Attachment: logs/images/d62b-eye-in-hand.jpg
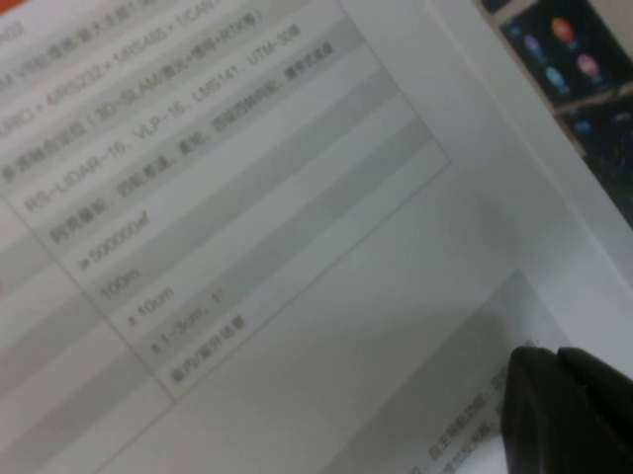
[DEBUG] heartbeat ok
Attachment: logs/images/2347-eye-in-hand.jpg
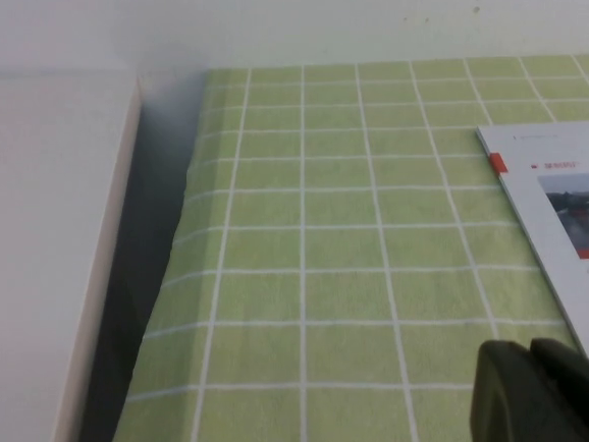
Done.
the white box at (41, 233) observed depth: 40.2 cm.
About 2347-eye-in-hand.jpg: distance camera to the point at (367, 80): 55.4 cm.
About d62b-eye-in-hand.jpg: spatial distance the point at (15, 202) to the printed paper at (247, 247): 4.4 cm.
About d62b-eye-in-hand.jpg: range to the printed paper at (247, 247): 12.3 cm.
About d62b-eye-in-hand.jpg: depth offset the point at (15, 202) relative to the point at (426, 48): -3.3 cm.
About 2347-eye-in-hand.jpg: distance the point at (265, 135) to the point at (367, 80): 12.4 cm.
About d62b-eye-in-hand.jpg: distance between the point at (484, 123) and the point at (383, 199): 3.4 cm.
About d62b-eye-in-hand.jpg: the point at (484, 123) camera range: 14.7 cm.
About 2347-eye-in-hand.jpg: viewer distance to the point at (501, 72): 55.5 cm.
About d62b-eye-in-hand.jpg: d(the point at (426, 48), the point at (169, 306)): 8.6 cm.
